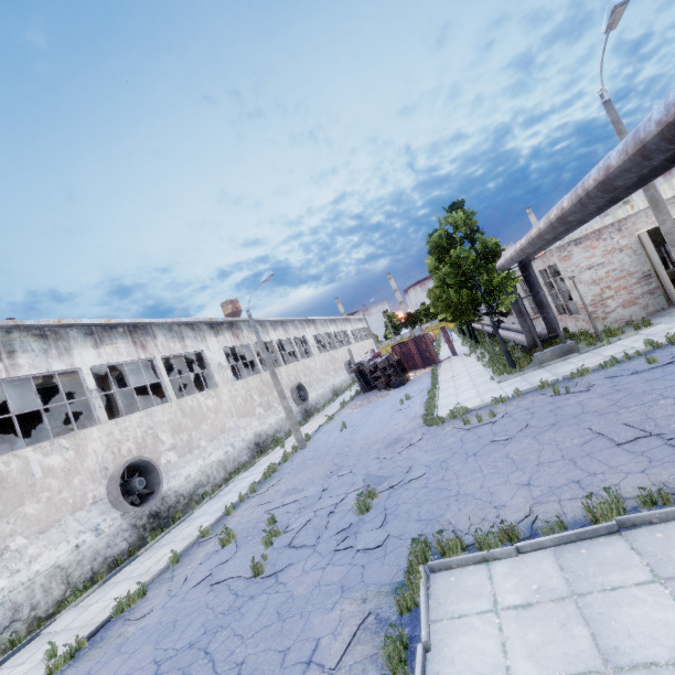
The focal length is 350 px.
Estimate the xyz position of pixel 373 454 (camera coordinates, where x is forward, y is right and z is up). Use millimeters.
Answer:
(14004, 1425, -4656)

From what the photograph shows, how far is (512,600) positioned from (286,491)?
10198 millimetres

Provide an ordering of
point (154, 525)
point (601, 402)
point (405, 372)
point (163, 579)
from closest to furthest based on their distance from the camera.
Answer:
point (601, 402) → point (163, 579) → point (154, 525) → point (405, 372)

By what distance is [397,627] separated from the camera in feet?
15.9

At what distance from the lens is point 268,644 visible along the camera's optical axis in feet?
20.0

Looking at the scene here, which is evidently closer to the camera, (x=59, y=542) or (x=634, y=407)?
(x=634, y=407)

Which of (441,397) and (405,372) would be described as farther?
(405,372)

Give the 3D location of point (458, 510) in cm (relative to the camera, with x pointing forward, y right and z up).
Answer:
(765, 262, -374)

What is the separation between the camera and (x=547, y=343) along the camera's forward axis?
20096 millimetres

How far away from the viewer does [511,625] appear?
454cm

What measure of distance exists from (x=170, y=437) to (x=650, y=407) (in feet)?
62.7

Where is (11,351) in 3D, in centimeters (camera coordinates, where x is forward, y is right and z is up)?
(1334, -1212, -52)

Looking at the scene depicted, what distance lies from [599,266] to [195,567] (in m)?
21.7

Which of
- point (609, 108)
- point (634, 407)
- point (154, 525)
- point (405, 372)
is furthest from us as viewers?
point (405, 372)

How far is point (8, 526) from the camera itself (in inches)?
447

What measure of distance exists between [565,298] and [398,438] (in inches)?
548

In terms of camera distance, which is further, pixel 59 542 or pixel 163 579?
pixel 59 542

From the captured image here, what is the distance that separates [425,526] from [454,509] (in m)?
0.78

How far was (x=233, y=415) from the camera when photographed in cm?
2335

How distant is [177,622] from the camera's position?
8022mm

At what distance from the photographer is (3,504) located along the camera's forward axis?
451 inches

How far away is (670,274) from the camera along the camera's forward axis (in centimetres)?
2715

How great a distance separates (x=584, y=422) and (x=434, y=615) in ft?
21.8
